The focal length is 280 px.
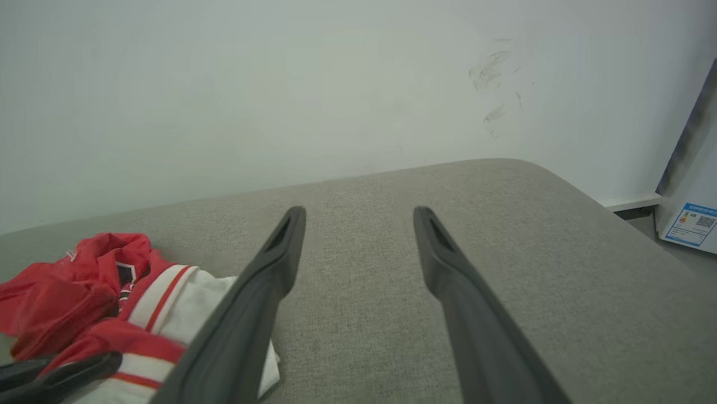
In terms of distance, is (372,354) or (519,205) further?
(519,205)

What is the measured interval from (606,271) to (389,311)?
0.21 meters

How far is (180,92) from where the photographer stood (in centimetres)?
52.5

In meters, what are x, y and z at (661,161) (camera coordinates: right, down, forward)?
(0.826, -0.099, 0.694)

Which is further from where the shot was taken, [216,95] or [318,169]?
[318,169]

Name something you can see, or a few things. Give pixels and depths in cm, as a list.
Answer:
- garment [84, 280]: 22.7 cm
- pale wall [335, 84]: 54.0 cm

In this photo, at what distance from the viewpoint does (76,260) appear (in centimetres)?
24.5

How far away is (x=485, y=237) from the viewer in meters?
0.30

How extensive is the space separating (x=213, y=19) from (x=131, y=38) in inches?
6.14

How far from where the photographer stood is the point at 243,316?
0.221 feet

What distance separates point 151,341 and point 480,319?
0.20 meters

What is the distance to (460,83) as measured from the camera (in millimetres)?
557

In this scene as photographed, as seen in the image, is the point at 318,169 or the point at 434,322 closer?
the point at 434,322

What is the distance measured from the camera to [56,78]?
0.49 metres

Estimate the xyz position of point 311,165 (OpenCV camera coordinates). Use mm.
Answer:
(-104, -74, 622)

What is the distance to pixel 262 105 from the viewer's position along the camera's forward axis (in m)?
0.55

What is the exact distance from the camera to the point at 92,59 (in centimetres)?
48.3

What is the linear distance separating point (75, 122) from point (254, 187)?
37.6 cm
